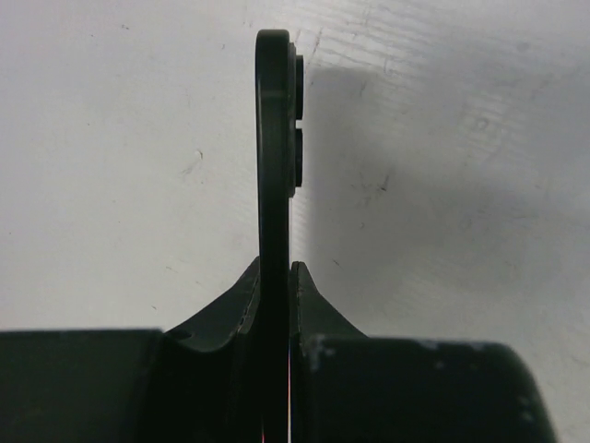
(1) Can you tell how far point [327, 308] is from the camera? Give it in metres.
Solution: 0.09m
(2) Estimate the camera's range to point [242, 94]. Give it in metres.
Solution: 0.17m
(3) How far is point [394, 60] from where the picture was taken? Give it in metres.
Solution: 0.15m
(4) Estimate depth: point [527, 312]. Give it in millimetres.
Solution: 161mm
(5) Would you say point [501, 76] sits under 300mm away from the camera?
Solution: Yes
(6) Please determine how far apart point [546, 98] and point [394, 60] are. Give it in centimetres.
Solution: 6cm
